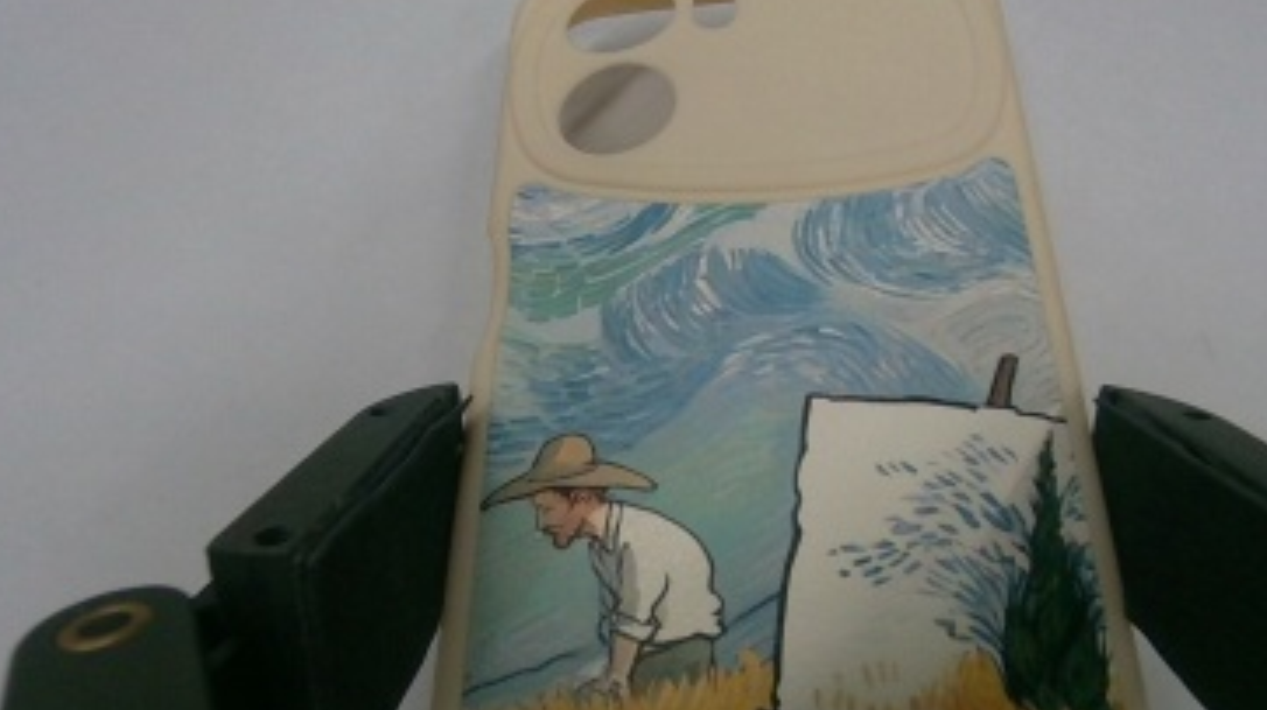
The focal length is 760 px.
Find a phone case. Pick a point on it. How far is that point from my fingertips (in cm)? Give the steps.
Where the fingertips would meet: at (764, 424), depth ≈ 11.2 cm
Phone case: at (782, 599), depth ≈ 7.8 cm
Forward = object depth - fingertip depth = 7.8 - 11.2 = -3.4 cm
Right of the fingertips ≈ -0.1 cm
Down from the fingertips ≈ 1.6 cm
Straight-line distance = sqrt(forward^2 + right^2 + down^2) = sqrt((-3.4)^2 + (-0.1)^2 + 1.6^2) = 3.8 cm
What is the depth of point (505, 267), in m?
0.10
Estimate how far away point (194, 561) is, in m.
0.11
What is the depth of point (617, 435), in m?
0.09
